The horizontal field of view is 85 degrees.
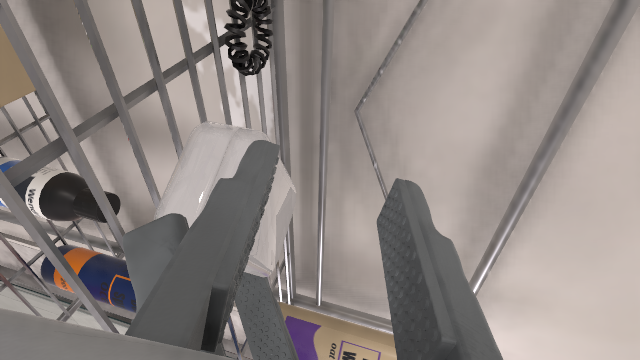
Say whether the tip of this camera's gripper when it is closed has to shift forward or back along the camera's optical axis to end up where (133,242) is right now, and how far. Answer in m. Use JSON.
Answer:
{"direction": "back", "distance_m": 0.019}

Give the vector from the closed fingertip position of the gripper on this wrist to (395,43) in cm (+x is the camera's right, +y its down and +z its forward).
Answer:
(4.4, -8.5, 8.0)

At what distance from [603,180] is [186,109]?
0.371 m

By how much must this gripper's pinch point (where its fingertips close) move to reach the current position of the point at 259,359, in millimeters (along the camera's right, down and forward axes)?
(-40, 107, 56)

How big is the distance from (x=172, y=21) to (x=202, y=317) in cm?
29.7

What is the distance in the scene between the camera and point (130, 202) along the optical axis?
0.489 meters

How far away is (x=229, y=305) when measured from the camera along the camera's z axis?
0.242 feet

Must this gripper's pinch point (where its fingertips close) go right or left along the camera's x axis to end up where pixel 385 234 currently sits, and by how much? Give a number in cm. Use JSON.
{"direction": "right", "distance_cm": 1.9}

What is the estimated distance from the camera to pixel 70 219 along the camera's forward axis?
302 mm

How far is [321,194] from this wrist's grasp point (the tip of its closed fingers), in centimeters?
18.1

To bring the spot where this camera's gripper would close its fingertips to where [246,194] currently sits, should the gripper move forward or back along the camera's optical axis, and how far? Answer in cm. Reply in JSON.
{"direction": "back", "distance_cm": 5.1}

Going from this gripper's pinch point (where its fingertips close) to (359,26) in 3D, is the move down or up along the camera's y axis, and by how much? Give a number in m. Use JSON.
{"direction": "up", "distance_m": 0.108}

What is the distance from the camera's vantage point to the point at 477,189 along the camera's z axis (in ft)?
1.021

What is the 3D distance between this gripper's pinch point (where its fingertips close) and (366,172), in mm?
194

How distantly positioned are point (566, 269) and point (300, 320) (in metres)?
0.261

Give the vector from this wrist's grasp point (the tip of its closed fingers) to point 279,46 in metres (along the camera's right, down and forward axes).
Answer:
(-0.033, -0.091, 0.102)

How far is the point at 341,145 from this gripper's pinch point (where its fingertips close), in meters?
0.181

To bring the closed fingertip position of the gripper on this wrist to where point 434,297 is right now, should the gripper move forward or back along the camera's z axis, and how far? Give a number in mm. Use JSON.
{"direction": "back", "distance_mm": 63}

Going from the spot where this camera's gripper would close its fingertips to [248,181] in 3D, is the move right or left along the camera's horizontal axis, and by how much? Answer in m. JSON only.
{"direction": "left", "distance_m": 0.025}

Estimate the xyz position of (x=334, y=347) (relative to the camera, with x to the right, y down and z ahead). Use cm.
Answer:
(1.3, 15.3, 32.1)
